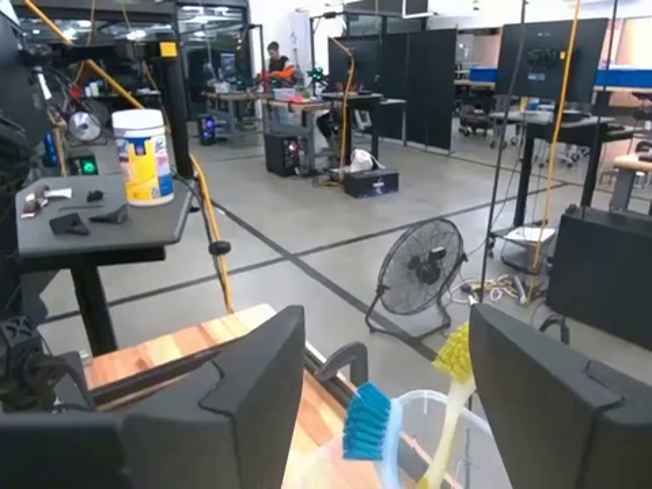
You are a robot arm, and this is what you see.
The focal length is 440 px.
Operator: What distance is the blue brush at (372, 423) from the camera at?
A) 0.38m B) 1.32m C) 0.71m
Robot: A)
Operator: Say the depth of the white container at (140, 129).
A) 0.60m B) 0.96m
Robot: B)
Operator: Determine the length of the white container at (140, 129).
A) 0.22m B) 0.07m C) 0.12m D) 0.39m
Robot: A)
